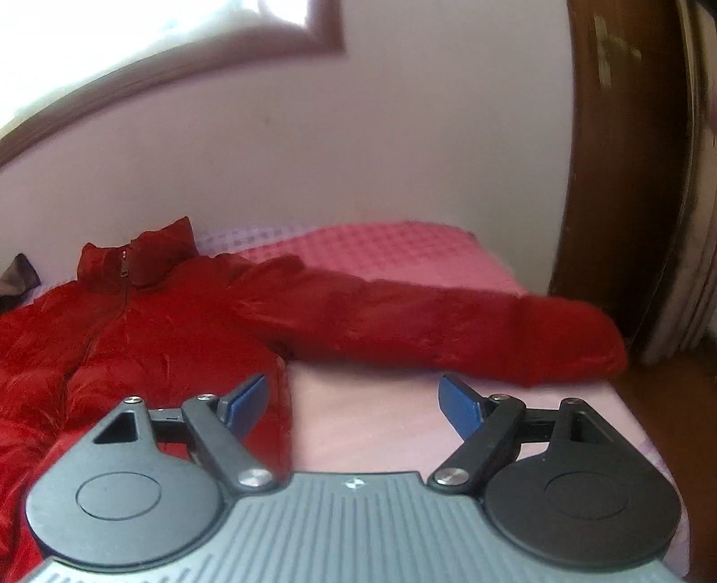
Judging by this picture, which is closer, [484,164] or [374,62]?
[374,62]

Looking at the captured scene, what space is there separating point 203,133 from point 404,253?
1.227 feet

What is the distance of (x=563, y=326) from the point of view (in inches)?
11.13

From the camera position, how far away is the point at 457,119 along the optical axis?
0.486 meters

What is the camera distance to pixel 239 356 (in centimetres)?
29.2

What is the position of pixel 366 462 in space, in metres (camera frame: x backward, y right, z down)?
(-0.231, 0.005, 0.114)

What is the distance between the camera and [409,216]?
22.10 inches

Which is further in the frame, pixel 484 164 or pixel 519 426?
pixel 484 164

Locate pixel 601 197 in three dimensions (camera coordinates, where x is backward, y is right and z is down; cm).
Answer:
(-57.1, 53.6, -24.5)

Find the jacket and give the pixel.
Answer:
(148, 323)

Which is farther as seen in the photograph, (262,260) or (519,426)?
(262,260)

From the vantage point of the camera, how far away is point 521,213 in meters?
0.589

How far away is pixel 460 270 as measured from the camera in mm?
439

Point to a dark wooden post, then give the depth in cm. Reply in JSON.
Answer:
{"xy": [628, 157], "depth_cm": 51.0}

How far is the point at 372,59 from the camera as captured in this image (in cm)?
42.0

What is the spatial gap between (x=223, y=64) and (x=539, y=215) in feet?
2.106

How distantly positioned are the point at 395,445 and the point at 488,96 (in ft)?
1.836

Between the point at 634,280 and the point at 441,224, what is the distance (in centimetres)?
64.1

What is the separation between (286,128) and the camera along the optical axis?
45.8 centimetres

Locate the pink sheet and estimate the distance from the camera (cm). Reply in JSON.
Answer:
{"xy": [368, 422], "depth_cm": 26.1}
